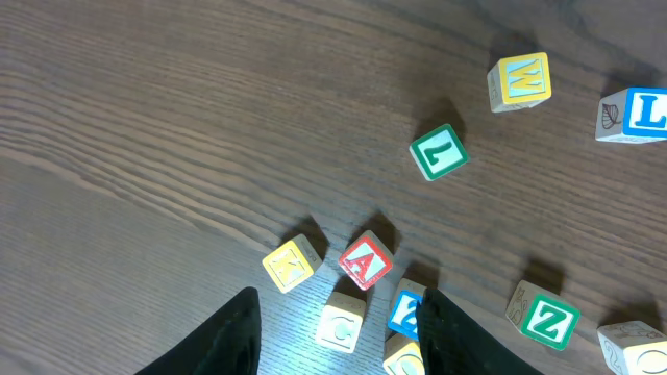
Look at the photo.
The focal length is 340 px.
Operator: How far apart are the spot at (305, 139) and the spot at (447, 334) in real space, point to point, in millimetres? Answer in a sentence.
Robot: The distance separating the spot at (305, 139) and the spot at (447, 334) is roughly 224 millimetres.
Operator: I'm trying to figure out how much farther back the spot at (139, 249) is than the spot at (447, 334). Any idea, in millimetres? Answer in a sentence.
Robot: From the camera, the spot at (139, 249) is more distant than the spot at (447, 334) by 238 millimetres.
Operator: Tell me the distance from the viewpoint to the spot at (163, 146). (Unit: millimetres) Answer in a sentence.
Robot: The distance between the lens and the spot at (163, 146) is 299 millimetres.
